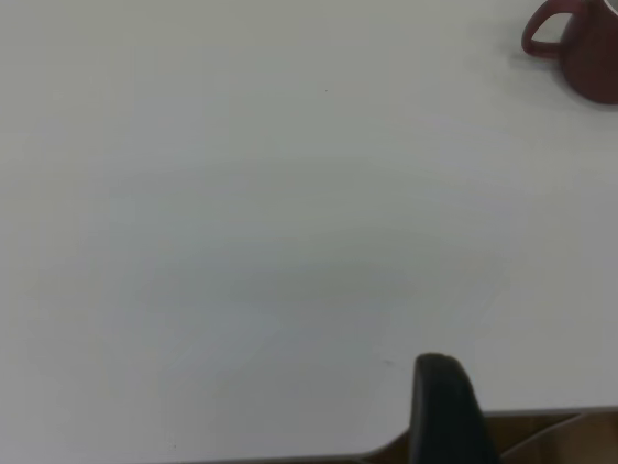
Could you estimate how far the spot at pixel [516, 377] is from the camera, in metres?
0.469
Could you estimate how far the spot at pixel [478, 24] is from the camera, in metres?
0.611
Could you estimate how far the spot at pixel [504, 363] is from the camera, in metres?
0.474
